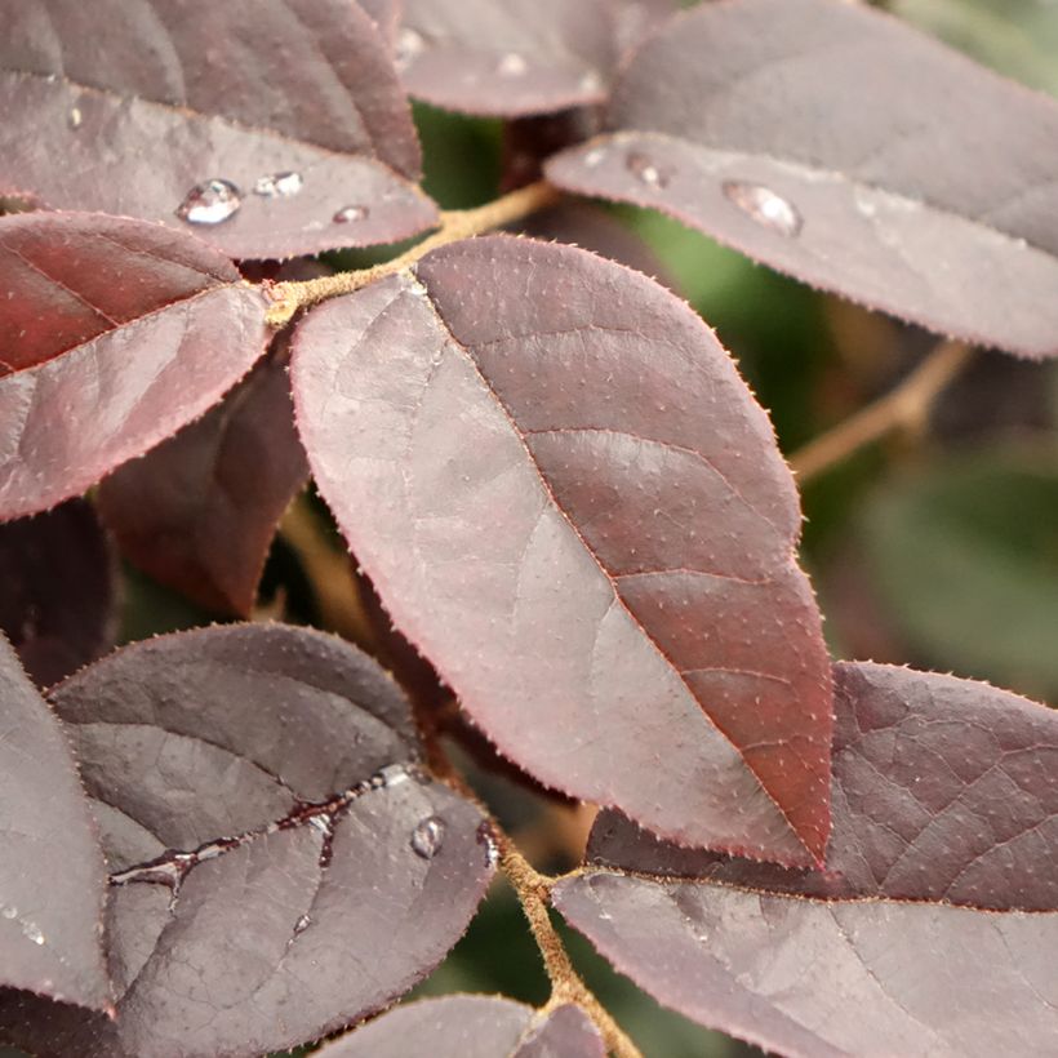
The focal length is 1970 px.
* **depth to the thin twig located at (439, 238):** 12 centimeters
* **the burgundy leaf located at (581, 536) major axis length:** 4 centimeters
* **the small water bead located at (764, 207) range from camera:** 12 centimeters
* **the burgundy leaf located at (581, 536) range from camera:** 10 centimeters
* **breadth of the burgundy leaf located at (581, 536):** 2 centimeters
